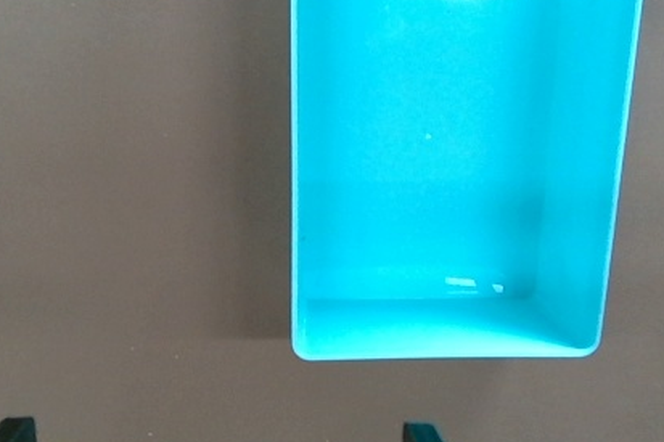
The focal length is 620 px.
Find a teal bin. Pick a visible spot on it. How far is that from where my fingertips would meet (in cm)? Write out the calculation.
Where the fingertips would meet: pixel (225, 436), depth: about 16.4 cm
Teal bin: pixel (463, 47), depth: about 53.2 cm
Ahead = object depth - fingertip depth = 53.2 - 16.4 = 36.8 cm
Right of the fingertips: about 18.0 cm
Down from the fingertips: about -19.9 cm
Straight-line distance = sqrt(ahead^2 + right^2 + down^2) = sqrt(36.8^2 + 18.0^2 + (-19.9)^2) = 45.5 cm
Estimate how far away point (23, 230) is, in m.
0.572
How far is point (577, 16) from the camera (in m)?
0.501
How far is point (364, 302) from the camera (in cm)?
57.9
